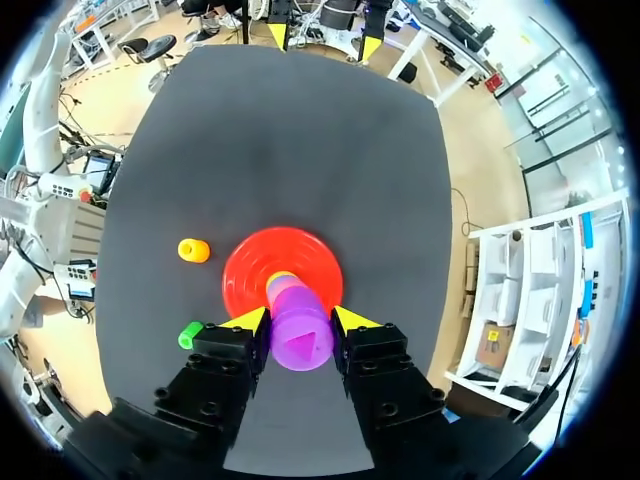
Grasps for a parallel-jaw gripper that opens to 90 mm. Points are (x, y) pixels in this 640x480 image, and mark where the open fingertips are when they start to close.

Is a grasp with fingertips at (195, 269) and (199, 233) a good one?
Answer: Yes

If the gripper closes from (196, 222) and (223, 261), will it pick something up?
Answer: No

